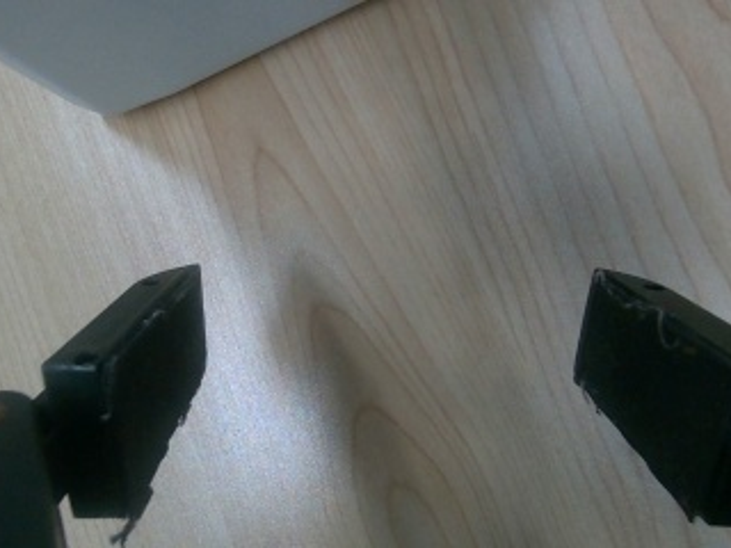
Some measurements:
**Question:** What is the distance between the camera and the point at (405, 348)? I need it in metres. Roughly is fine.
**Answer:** ~0.13 m

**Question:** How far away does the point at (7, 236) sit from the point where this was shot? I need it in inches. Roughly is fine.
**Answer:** ~5 in

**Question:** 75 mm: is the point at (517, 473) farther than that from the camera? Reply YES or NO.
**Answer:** YES

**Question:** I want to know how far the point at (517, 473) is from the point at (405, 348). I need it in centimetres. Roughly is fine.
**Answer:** ~4 cm

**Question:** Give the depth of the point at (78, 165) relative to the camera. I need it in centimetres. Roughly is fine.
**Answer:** ~14 cm

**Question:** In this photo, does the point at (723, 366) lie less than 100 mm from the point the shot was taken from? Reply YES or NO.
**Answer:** YES

